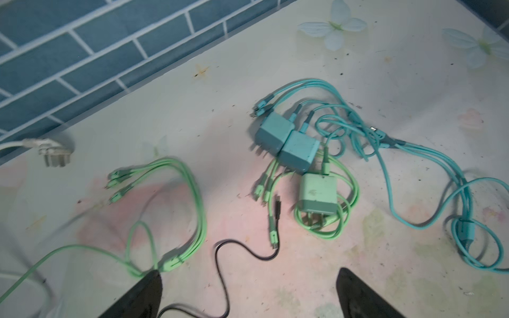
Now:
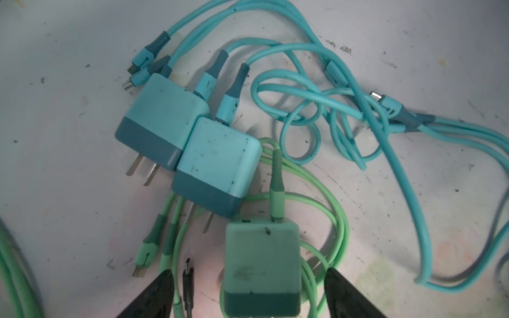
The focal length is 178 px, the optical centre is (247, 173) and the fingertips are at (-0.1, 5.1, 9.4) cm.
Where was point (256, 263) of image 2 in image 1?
[318, 189]
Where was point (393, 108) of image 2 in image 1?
[381, 135]
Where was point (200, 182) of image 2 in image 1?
[293, 156]
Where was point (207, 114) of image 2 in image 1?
[295, 129]
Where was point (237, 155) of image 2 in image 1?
[310, 146]
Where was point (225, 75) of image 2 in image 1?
[299, 114]
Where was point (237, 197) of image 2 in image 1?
[309, 163]
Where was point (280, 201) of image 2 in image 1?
[328, 167]
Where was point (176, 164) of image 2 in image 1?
[281, 148]
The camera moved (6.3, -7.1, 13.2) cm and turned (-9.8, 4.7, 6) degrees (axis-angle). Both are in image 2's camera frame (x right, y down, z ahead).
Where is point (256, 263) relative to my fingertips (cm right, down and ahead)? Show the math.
Same point in image 1: (318, 189)
Lens distortion: small
With the camera's turn undone = (318, 189) rotated by (9.8, -4.7, -6) degrees = (301, 152)
Disparity in y = 152 − 263 = -111 px
Pixels from centre = 152 − 173 = -21 px
Depth = (focal length × move down − pixels from centre × move ahead) ÷ disparity = (178 × (-7.1) − (-21) × 13.2) ÷ (-111) = (-1263.8 − (-277.2)) ÷ (-111) = -986.6 ÷ (-111) = 8.9 cm
Right of the camera ≈ 0.5 cm
Down from the camera ≈ 4.1 cm
Offset = (right, down, depth) − fingertips = (0.5, 4.1, 8.9) − (-0.1, 5.1, 9.4) = (0.6, -1.0, -0.5) cm
Between the fingers? maybe
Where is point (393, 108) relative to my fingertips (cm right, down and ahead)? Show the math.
Same point in image 1: (381, 135)
Lens distortion: small
With the camera's turn undone = (381, 135) rotated by (9.8, -4.7, -6) degrees = (360, 91)
Disparity in x = 360 − 393 = -33 px
Pixels from centre = 360 − 247 = 113 px
Depth = (focal length × move right − pixels from centre × move ahead) ÷ disparity = (178 × 6.3 − 113 × 13.2) ÷ (-33) = (1121.4 − 1491.6) ÷ (-33) = -370.2 ÷ (-33) = 11.2 cm
Right of the camera ≈ 9.1 cm
Down from the camera ≈ -3.9 cm
Offset = (right, down, depth) − fingertips = (9.1, -3.9, 11.2) − (-0.1, 5.1, 9.4) = (9.2, -9.0, 1.8) cm
Between the fingers? no
